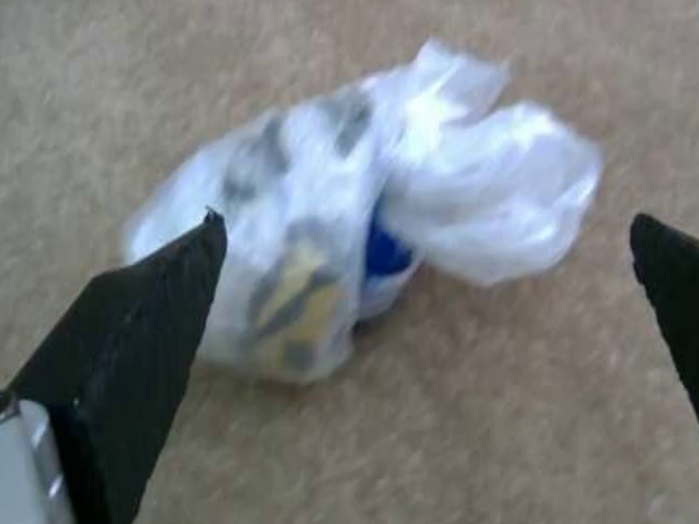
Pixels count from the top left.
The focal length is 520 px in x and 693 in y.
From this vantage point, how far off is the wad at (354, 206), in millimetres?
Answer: 163 millimetres
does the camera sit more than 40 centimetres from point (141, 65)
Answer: No
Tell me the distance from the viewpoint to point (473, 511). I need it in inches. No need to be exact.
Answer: 7 inches
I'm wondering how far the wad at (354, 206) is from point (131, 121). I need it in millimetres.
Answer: 185 millimetres
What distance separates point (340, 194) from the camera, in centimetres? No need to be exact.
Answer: 16 centimetres
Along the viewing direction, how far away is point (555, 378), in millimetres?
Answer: 202 millimetres
